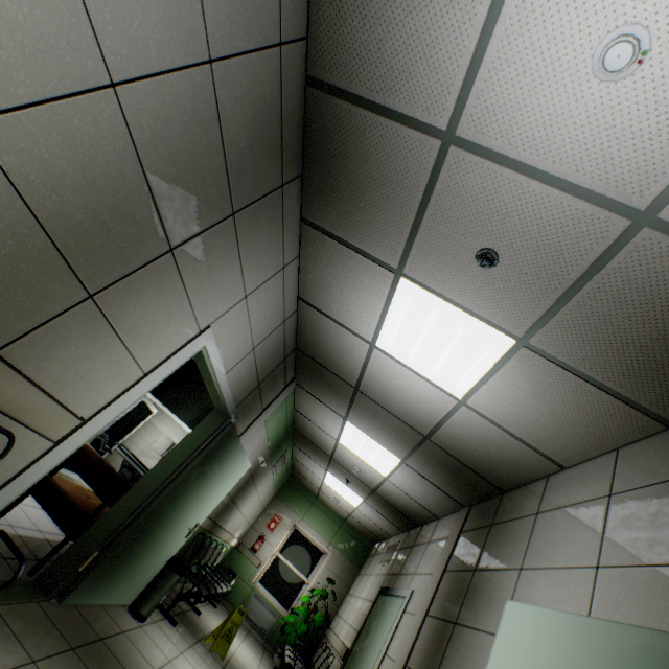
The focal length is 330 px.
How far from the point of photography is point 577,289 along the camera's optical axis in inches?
75.3

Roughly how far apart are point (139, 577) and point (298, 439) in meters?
3.71

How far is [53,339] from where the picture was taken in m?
1.66

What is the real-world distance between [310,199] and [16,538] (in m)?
4.31

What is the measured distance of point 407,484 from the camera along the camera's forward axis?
519 centimetres

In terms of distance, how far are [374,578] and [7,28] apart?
8.50 metres

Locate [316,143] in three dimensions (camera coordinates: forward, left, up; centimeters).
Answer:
(232, 13, 132)

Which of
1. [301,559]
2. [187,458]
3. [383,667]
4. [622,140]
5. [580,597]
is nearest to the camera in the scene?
[622,140]

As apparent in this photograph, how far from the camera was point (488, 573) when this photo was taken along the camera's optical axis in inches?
119

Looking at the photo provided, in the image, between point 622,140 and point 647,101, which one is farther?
point 622,140

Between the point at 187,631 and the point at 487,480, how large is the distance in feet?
15.6

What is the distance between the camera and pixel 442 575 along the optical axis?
389 cm

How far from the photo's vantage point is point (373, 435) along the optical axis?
478 centimetres

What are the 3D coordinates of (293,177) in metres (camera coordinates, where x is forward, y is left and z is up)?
(2.52, 0.31, 1.18)

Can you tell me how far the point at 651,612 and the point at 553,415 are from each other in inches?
49.1

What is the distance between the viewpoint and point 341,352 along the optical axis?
3879 mm

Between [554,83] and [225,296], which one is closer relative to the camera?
[554,83]

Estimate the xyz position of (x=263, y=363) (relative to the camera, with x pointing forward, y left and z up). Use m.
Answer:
(3.94, 0.83, -0.34)

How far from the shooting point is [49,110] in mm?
1188

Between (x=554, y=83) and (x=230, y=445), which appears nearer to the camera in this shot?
(x=554, y=83)

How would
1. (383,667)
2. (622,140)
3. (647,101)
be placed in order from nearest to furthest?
(647,101) → (622,140) → (383,667)

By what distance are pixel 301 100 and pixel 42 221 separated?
1.65 metres

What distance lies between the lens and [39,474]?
2018mm
